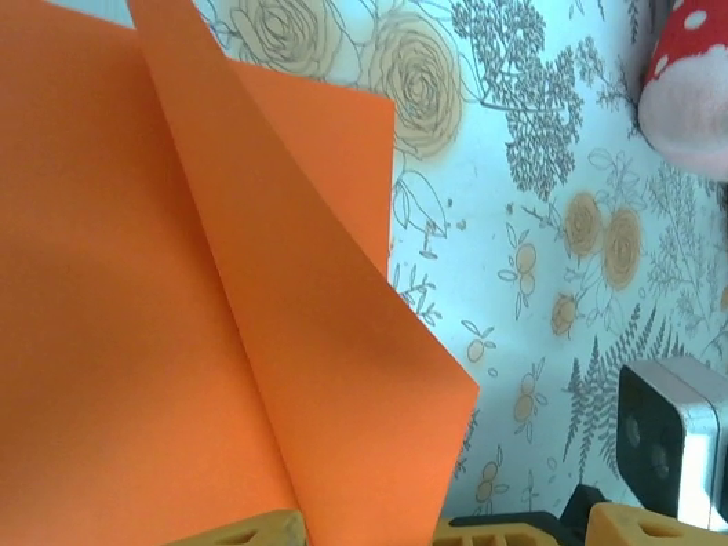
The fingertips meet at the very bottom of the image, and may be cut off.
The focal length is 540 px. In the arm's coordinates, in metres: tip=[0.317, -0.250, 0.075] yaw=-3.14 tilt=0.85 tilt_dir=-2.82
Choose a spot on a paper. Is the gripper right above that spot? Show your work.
Paper: pixel (181, 317)
Going straight down, the gripper lands at: (266, 440)
Error right in the image ≈ -0.017 m
Error up in the image ≈ 0.033 m
Image right, in the arm's axes = (cos(yaw), sin(yaw)) = (cos(-3.14), sin(-3.14)) = (-1.000, -0.002)
Image up, in the arm's axes = (-sin(yaw), cos(yaw)) = (0.002, -1.000)
Move = error right × image right + error up × image up = -0.017 × (-1.000, -0.002) + 0.033 × (0.002, -1.000) = (0.017, -0.033) m
New position = tip + move = (0.317, -0.250) + (0.017, -0.033) = (0.334, -0.283) m
Length of the move = √(0.017² + (-0.033)²) = 0.037 m
Lined up (within 0.02 m)? 0.037 ≥ 0.02, so no
